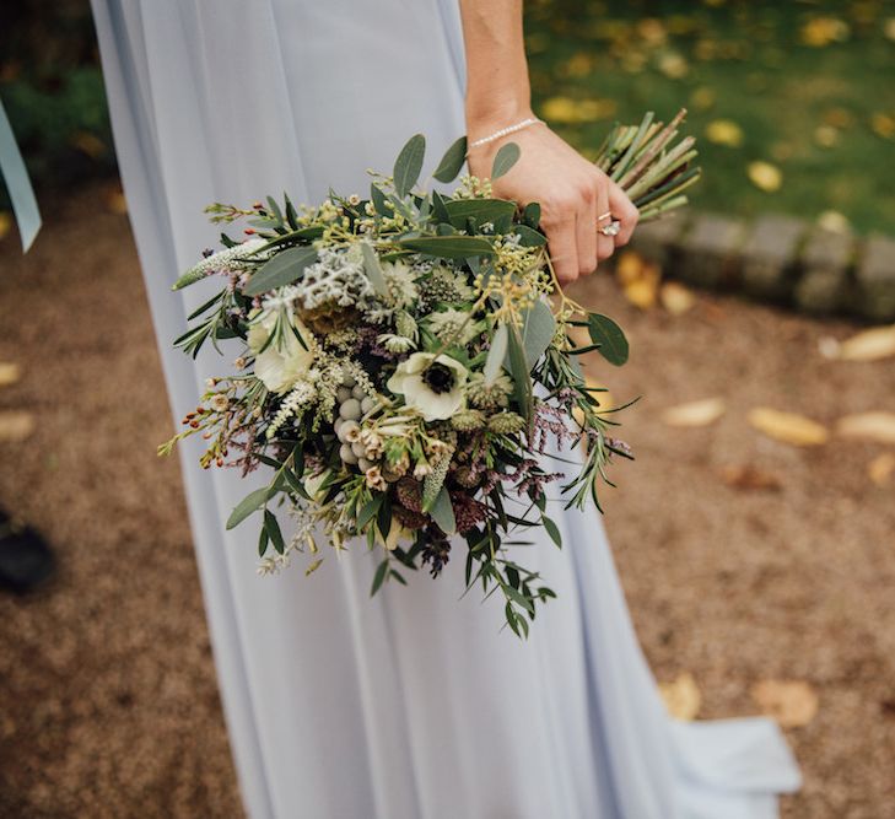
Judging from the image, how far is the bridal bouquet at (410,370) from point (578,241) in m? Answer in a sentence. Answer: They're about 0.205 meters apart.
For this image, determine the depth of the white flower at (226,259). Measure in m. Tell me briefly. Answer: Roughly 0.836 meters from the viewpoint.
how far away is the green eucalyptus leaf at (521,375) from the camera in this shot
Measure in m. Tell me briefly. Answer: Approximately 0.795 meters.
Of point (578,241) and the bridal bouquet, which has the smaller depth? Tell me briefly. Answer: Looks like the bridal bouquet.
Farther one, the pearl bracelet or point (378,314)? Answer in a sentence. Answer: The pearl bracelet, it's more distant.
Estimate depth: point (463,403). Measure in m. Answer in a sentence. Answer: Its depth is about 0.798 meters.
